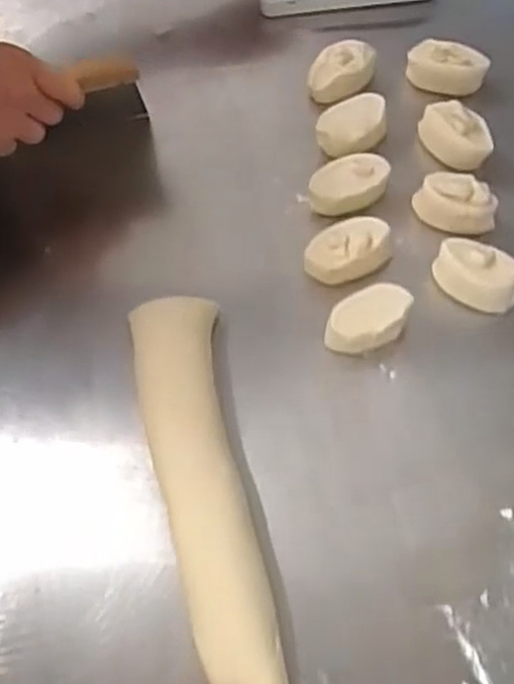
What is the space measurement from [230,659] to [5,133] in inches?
15.13

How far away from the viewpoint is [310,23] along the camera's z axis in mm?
723

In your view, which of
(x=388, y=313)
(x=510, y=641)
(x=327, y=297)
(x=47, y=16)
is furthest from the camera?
(x=47, y=16)

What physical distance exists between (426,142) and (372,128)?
52 millimetres

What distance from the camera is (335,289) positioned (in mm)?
598

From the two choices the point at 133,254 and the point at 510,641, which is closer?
the point at 510,641

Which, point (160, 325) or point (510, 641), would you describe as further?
point (160, 325)

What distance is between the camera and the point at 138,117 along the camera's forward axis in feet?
2.224

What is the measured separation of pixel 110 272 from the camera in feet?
2.651

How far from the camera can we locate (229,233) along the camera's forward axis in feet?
2.495

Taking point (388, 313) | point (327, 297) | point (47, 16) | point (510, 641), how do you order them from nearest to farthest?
point (510, 641), point (388, 313), point (327, 297), point (47, 16)

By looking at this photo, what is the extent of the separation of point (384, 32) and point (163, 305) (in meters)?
0.388

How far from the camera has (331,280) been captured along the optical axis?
590mm

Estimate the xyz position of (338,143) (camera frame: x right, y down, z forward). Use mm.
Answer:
(68, -166, 627)

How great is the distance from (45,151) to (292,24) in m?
0.268

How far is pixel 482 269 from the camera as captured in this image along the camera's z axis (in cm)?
56.2

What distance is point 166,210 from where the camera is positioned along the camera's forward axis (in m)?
0.764

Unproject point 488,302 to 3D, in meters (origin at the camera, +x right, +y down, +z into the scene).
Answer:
(0.174, -0.030, 0.574)

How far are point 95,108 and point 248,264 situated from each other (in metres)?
0.212

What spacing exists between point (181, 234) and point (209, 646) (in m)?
0.408

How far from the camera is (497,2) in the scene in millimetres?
817

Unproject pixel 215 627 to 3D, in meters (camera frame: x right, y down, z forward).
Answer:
(-0.024, 0.170, 0.496)

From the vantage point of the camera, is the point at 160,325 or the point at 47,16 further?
the point at 47,16
